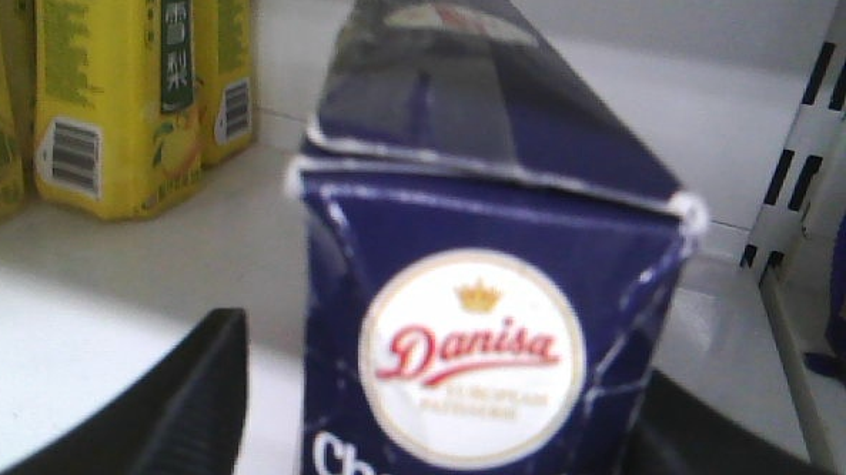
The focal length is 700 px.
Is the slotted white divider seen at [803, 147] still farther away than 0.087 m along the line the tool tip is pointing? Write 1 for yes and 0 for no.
1
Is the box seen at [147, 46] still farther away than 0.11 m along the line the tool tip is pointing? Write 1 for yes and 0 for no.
1
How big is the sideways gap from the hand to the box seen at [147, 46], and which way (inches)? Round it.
left by 4 in
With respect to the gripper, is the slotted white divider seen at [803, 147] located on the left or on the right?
right
